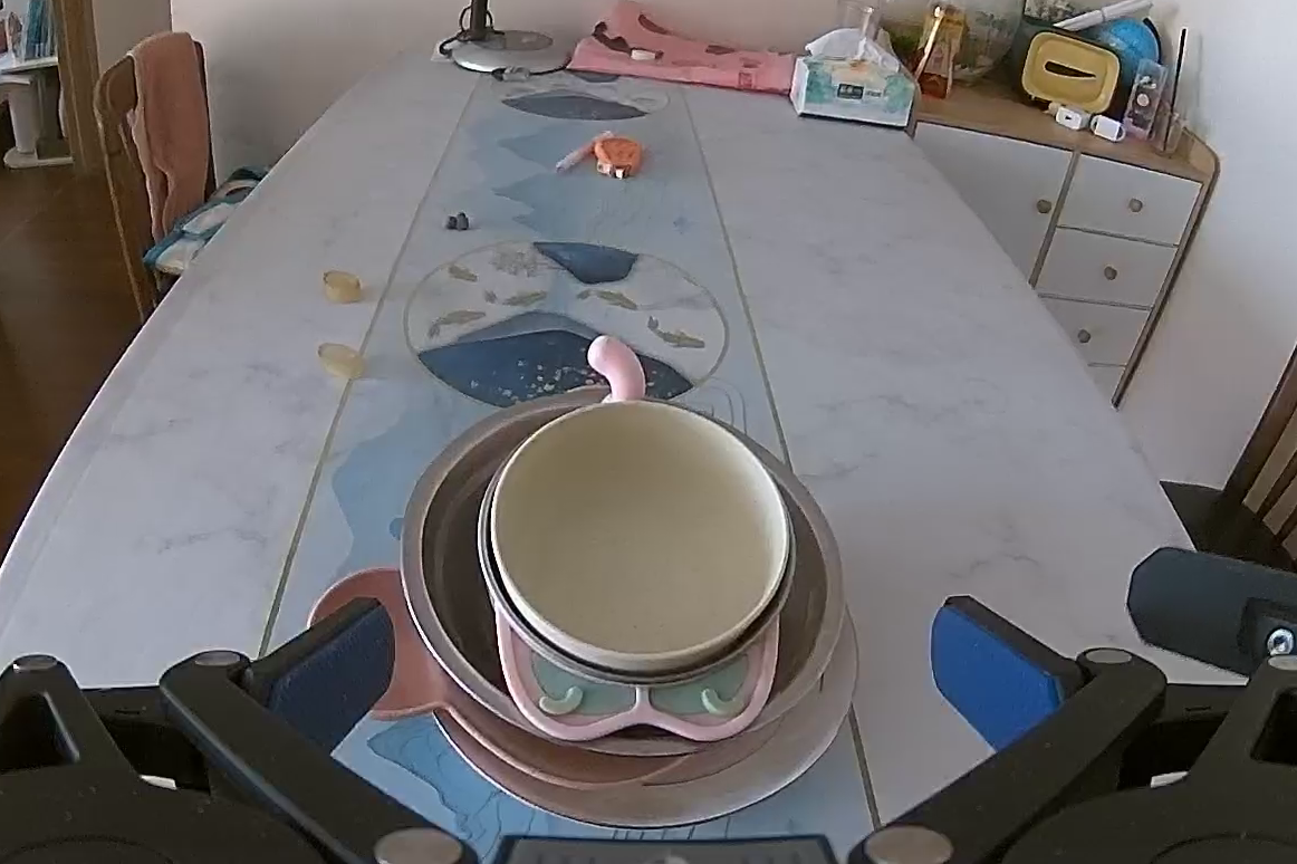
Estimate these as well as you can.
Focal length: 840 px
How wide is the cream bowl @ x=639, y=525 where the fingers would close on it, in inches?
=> 4.4 in
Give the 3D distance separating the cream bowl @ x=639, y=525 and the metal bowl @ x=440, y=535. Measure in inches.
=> 3.4 in
